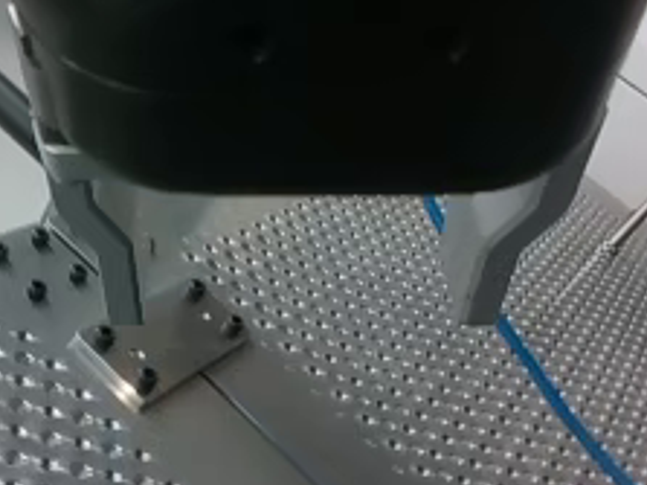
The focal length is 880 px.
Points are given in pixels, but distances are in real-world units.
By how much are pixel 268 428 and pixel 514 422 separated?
0.649ft

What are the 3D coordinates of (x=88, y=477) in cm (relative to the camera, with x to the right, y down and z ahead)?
(-9.9, 9.9, 36.3)

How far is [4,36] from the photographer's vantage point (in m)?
1.980

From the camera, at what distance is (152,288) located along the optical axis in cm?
47.8

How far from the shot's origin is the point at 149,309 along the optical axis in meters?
0.456

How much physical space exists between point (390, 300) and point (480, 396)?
8.6 centimetres

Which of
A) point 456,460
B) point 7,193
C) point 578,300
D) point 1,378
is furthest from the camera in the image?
point 7,193

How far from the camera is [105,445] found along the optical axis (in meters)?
0.381

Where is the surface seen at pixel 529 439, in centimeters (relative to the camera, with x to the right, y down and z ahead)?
(12.9, 12.4, 56.9)

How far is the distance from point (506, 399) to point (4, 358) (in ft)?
1.105

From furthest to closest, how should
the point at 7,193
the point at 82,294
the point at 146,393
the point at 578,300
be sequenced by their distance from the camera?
the point at 7,193 → the point at 578,300 → the point at 82,294 → the point at 146,393

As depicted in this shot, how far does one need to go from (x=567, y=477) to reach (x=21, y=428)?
346 mm

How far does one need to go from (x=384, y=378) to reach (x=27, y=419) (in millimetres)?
232

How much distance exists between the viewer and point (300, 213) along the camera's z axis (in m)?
0.632

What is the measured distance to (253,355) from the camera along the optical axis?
0.482 meters

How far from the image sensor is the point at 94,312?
441 millimetres

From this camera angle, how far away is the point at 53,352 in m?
0.404

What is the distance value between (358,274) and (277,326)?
0.112m

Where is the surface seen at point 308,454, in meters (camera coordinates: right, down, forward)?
(-0.007, 0.108, 0.447)

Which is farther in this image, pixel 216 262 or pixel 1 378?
pixel 216 262

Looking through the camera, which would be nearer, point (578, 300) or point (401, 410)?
point (401, 410)

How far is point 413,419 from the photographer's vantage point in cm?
51.7

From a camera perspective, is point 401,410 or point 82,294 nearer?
point 82,294
